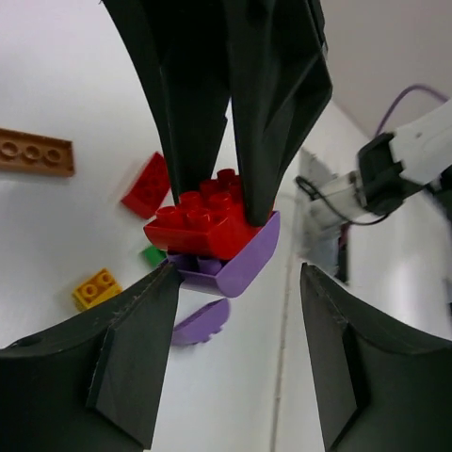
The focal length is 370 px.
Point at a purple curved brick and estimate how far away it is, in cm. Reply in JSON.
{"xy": [207, 320], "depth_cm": 33.5}
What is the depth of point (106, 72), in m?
0.389
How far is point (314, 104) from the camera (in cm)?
18.0
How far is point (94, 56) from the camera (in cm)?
38.5
